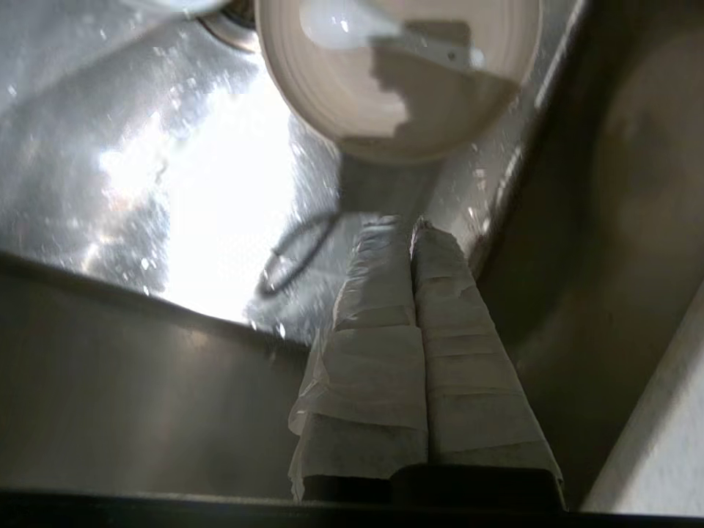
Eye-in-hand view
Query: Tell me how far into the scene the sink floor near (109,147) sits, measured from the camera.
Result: Maybe 320 mm.
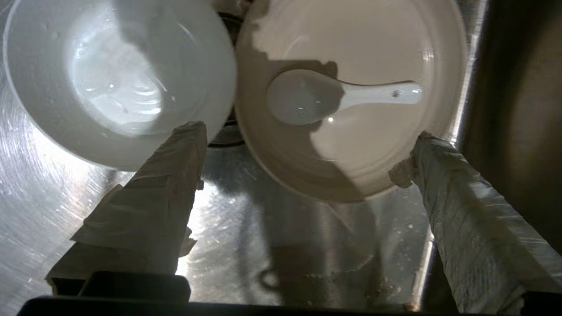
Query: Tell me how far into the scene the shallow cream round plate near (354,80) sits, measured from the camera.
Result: Maybe 229 mm.
